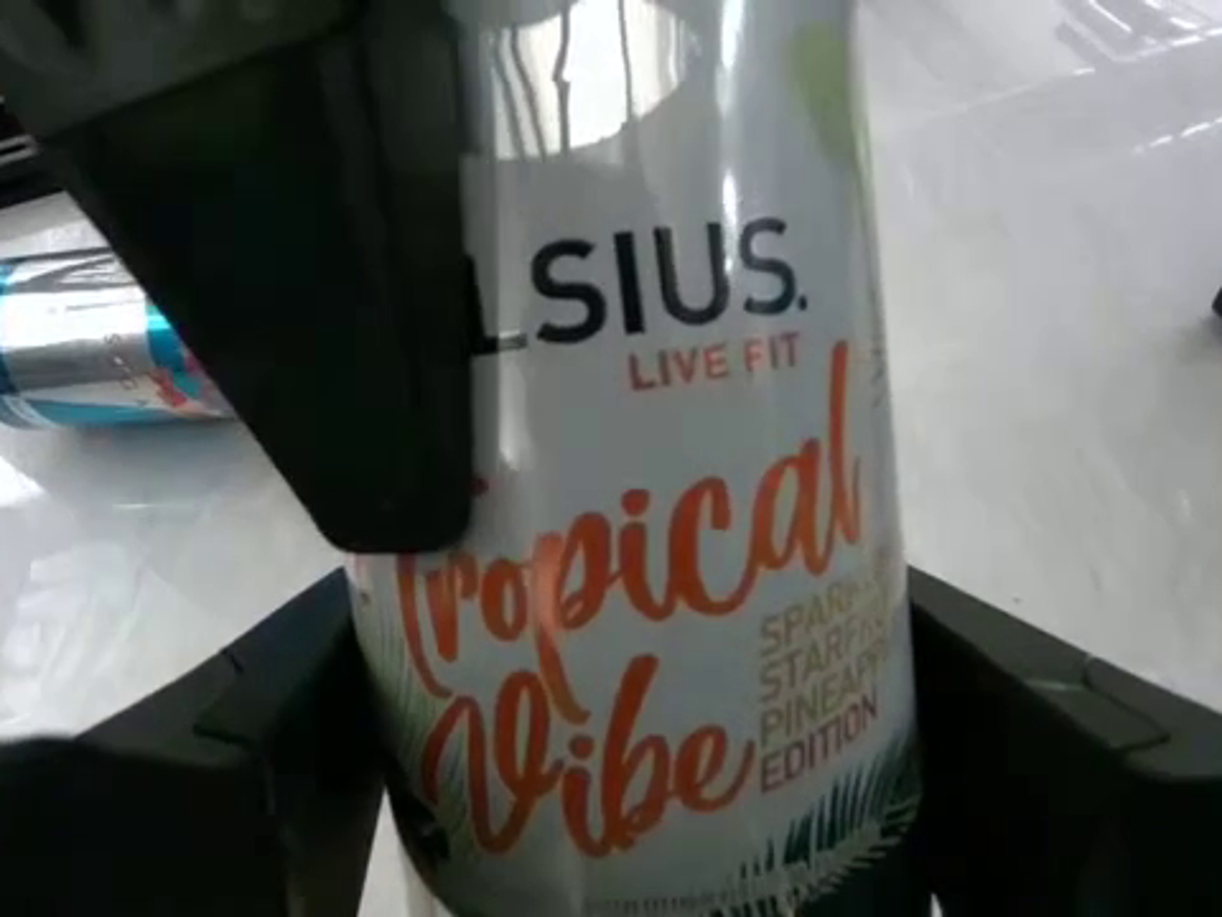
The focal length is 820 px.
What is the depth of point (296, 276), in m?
0.055
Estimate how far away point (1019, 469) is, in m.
0.198
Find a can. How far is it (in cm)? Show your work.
Location: (70, 357)
Endpoints: (81, 250), (92, 423)
Apparent size = √((92 − 81)² + (423 − 250)²) = 173 px
Physical size ≈ 4.9 cm
Depth = focal length × physical size / apparent size = 820 × 4.9 / 173 = 23.2 cm
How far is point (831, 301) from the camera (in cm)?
6.3
